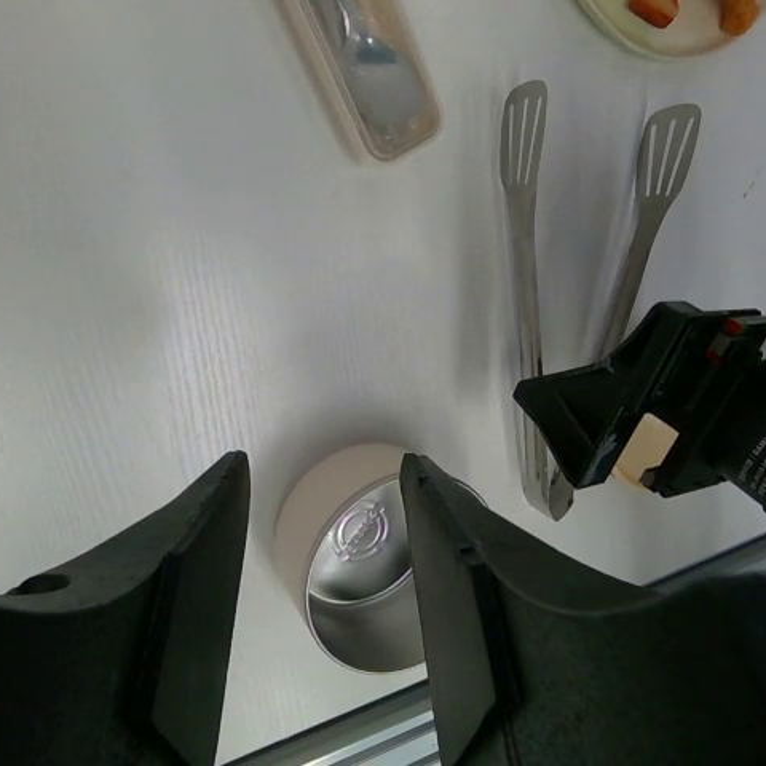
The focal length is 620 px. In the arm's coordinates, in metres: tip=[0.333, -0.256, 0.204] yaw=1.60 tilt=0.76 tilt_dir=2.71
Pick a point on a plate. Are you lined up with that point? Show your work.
Plate: at (694, 32)
Going straight down, the gripper lands at: (189, 355)
Gap right in the picture ≈ 0.317 m
Gap up in the picture ≈ 0.194 m
Picture right, in the arm's axes = (cos(yaw), sin(yaw)) = (cos(1.60), sin(1.60)) = (-0.029, 1.000)
Picture up, in the arm's axes = (-sin(yaw), cos(yaw)) = (-1.000, -0.029)
Move = gap right · picture right + gap up · picture up = 0.317 · (-0.029, 1.000) + 0.194 · (-1.000, -0.029) = (-0.203, 0.311) m
Target = tip + move = (0.333, -0.256) + (-0.203, 0.311) = (0.130, 0.055) m
Length of the move = √((-0.203)² + 0.311²) = 0.371 m
Lined up (within 0.02 m)? 0.371 ≥ 0.02, so no
